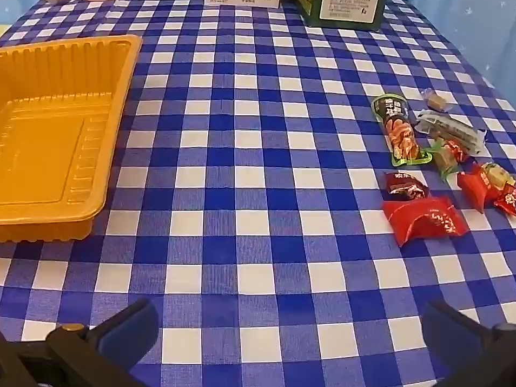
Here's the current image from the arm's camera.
Q1. What sign is the red packet located at (426, 217)'s horizontal offset from centre if rightward counts as positive, positive or negative?
[A] positive [B] negative
A1. A

Q2. Which thirds line would the red packet located at (426, 217) have to cross the centre of the frame to reach: right or left?
[A] left [B] right
A2. A

Q3. Is there more horizontal room between the orange tray located at (14, 159) and the right edge of the photo than between it and the left edge?
[A] yes [B] no
A3. A

